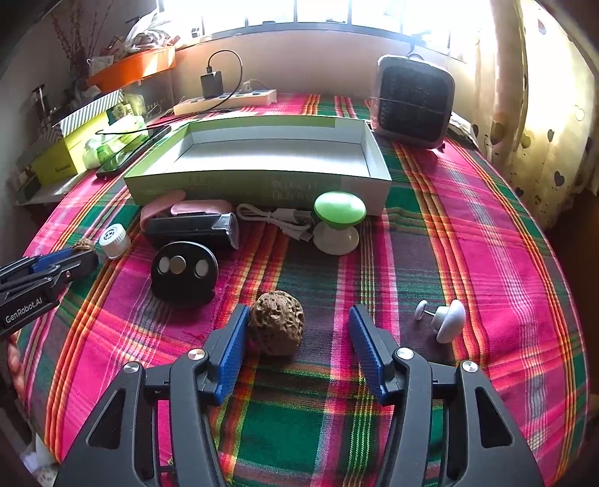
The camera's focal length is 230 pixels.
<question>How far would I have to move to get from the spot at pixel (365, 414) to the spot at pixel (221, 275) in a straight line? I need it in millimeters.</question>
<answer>119 mm.</answer>
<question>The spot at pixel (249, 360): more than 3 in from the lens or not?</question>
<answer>Yes.</answer>
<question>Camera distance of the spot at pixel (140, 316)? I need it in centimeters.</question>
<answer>12 cm.</answer>
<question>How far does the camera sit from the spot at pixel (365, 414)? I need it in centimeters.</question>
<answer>9 cm.</answer>
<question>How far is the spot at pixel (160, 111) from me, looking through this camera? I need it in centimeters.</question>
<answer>50 cm.</answer>
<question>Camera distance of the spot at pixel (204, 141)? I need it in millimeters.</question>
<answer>284 mm.</answer>
